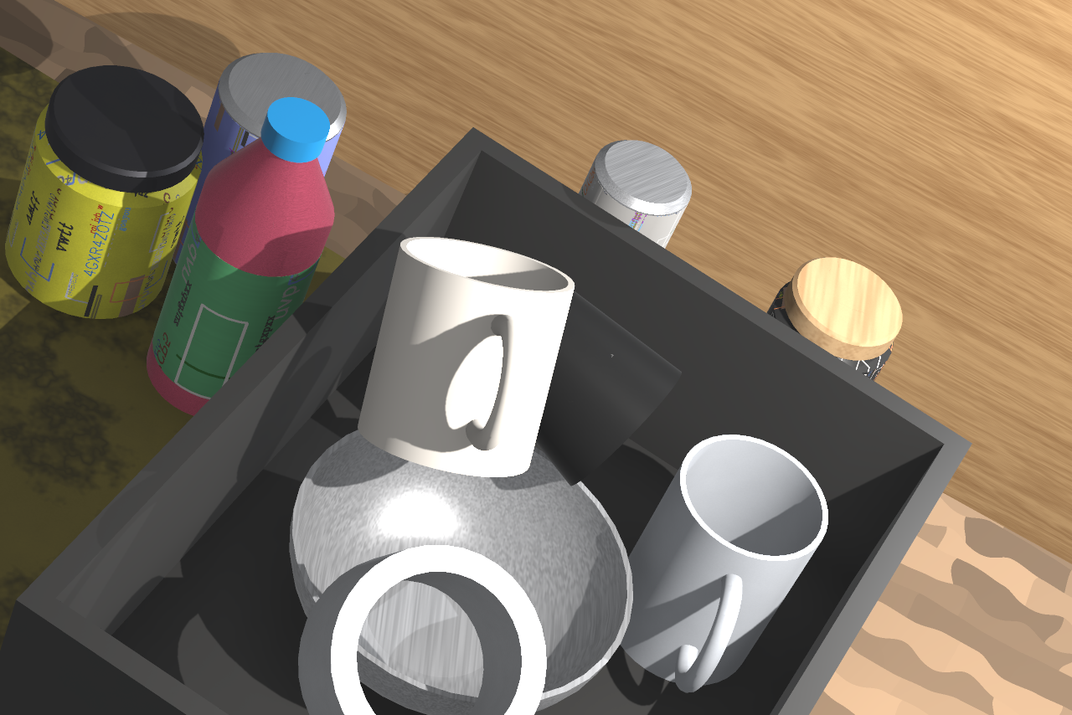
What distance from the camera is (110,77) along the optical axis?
53.66 inches

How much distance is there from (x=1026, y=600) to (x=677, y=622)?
24.7 centimetres

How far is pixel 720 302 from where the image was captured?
138.3 cm

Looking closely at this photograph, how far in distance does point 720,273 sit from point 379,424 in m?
0.71

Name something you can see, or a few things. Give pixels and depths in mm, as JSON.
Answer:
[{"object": "mug", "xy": [712, 578], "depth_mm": 1308}, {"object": "bottle", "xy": [244, 256], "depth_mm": 1298}]

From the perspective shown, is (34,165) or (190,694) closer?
(190,694)

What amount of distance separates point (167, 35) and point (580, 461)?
791 millimetres

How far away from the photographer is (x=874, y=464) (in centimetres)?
139.5

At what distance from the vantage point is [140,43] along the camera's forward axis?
78.92 inches

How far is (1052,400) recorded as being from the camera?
188.2 centimetres

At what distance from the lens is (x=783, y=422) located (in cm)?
140.8

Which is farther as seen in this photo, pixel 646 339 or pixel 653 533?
pixel 646 339

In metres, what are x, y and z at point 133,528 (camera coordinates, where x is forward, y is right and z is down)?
(1.189, -0.174, 0.074)

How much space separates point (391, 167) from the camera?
6.509ft

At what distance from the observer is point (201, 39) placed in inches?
77.93

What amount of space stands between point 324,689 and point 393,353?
159 millimetres

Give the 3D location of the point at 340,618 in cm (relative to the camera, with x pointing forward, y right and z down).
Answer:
(117.6, -8.4, 11.2)

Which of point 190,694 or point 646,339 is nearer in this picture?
point 190,694
